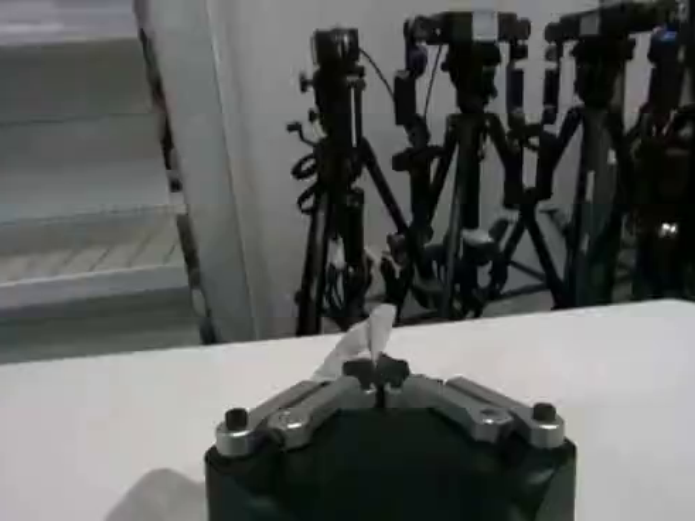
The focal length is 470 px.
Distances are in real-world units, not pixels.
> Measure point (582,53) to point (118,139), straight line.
Approx. 0.982 metres.
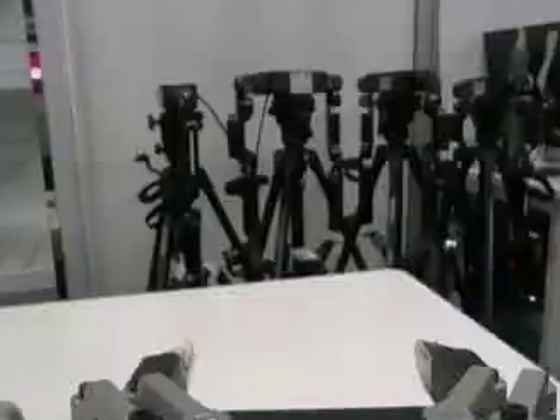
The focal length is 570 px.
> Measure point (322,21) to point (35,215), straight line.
Approx. 1.000 metres.
